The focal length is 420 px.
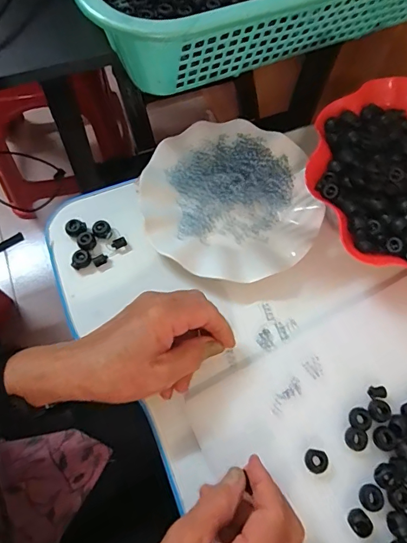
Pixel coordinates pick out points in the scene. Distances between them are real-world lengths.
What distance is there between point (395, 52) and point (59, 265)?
2.139 feet

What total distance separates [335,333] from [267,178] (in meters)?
0.168

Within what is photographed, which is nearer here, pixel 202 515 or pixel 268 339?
pixel 202 515

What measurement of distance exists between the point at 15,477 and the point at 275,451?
254 mm

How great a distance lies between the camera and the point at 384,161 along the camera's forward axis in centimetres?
39.6

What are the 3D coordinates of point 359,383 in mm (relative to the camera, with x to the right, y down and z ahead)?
(134, 92, 376)

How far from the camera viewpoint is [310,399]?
1.208 feet

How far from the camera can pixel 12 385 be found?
0.309m

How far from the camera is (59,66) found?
37.5cm

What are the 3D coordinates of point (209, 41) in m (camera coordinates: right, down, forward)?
(0.005, -0.178, 0.303)

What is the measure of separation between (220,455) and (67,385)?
13.7cm

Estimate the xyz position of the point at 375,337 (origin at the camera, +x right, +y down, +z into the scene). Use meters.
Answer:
(0.157, 0.057, 0.394)

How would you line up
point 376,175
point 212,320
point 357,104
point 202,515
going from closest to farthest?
point 202,515, point 212,320, point 376,175, point 357,104

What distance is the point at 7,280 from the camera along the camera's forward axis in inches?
43.32

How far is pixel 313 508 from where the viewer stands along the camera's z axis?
0.344 meters

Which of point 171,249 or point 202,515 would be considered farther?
point 171,249

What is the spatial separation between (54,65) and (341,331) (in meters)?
0.362

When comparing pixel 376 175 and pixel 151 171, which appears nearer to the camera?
pixel 376 175

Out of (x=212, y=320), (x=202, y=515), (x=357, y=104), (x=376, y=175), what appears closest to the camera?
(x=202, y=515)

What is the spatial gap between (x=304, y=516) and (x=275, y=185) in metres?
0.288

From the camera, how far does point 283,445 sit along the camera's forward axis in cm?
35.8

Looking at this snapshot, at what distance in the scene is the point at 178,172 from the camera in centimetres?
43.7

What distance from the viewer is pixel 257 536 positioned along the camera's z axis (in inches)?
11.19
